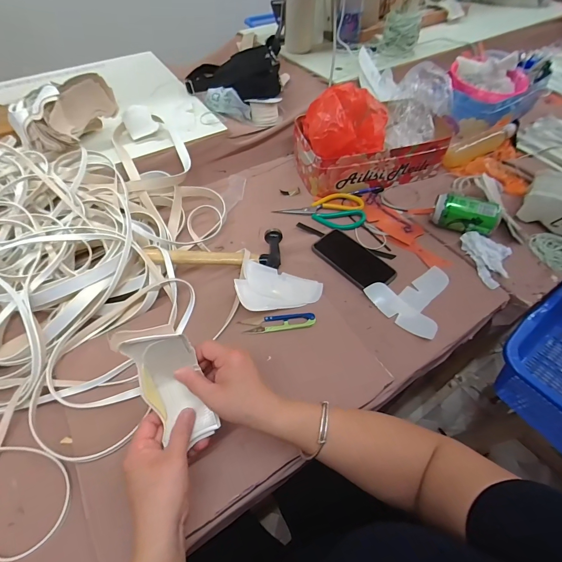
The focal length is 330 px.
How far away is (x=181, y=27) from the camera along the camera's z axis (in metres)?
1.558

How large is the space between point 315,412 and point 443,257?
1.366 ft

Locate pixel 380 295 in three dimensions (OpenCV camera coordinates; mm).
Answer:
(170, 24, 564)

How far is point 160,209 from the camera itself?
0.689m

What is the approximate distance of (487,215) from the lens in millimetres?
595

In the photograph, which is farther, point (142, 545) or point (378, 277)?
point (378, 277)

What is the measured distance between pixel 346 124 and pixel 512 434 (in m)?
0.919

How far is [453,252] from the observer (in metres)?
0.623

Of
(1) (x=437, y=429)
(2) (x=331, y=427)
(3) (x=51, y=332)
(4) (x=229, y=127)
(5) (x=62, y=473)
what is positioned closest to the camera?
(2) (x=331, y=427)

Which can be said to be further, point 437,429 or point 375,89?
point 437,429

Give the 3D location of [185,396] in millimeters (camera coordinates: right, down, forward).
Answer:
(-109, 132, 376)

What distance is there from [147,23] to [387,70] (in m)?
1.315

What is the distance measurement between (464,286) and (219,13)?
1.660 metres

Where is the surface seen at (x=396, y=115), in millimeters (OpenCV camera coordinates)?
(261, -373, 743)

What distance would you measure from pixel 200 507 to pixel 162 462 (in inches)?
3.96

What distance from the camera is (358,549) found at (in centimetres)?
56.6

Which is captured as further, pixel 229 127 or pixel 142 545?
pixel 229 127

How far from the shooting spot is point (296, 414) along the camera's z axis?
0.353 m

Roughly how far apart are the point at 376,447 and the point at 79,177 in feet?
2.102

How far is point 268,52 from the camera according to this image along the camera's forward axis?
778 mm

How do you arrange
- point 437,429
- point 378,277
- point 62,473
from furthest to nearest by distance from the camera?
point 437,429
point 378,277
point 62,473

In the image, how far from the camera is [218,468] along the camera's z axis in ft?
1.307

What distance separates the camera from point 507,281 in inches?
22.37
